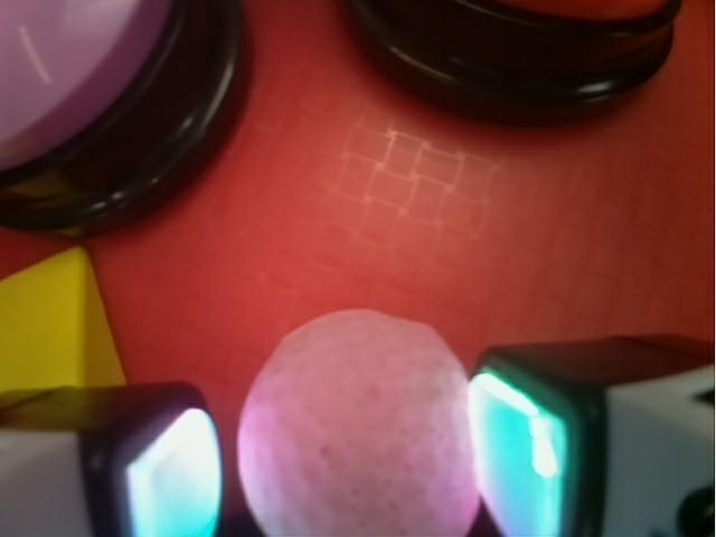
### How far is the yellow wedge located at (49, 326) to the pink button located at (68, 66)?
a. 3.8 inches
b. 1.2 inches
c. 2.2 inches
c

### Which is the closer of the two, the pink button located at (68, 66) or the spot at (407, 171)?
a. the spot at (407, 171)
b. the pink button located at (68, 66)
b

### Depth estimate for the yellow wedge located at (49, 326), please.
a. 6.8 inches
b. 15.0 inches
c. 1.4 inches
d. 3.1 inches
d

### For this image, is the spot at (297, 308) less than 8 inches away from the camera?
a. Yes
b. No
a

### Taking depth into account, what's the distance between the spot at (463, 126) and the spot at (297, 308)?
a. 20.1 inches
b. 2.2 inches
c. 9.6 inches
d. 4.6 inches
b

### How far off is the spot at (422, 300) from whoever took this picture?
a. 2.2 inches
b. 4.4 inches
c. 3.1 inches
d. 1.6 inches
c

